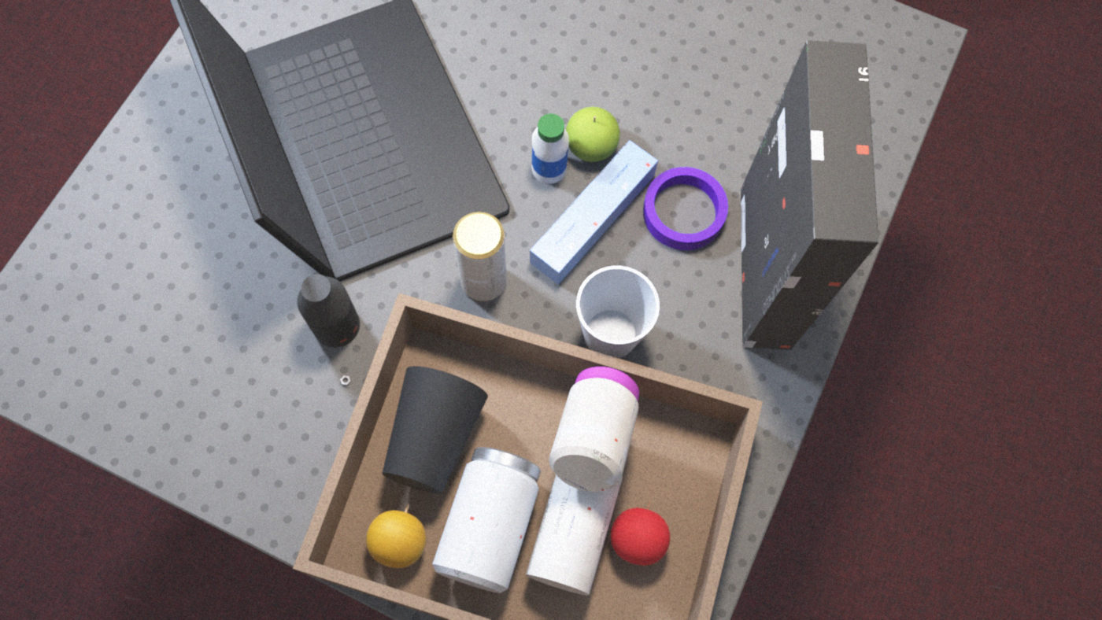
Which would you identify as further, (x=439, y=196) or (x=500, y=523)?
(x=439, y=196)

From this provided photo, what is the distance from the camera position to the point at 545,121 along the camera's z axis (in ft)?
3.685

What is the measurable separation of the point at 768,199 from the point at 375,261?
17.51 inches

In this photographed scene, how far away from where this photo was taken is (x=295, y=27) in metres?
1.277

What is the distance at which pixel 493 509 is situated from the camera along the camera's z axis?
3.272 feet

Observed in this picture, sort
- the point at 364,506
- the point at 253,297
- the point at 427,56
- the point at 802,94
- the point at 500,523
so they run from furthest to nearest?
the point at 427,56, the point at 253,297, the point at 364,506, the point at 500,523, the point at 802,94

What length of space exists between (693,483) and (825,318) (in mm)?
250

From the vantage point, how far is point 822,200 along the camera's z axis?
2.857 feet

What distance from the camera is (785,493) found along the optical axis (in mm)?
1873

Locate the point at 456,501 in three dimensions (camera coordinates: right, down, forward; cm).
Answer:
(-9.6, 19.4, 102.1)

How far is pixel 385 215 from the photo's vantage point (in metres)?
1.178

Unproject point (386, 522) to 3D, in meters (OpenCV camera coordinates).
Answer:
(-0.166, 0.213, 1.014)

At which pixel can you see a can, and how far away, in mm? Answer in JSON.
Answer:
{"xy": [481, 256], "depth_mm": 1034}

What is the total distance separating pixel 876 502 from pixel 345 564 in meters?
1.160

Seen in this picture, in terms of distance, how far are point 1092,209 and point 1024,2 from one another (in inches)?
20.15

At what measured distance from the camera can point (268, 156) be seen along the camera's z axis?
1107 millimetres

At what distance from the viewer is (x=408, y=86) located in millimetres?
1237

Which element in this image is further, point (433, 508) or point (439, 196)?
point (439, 196)
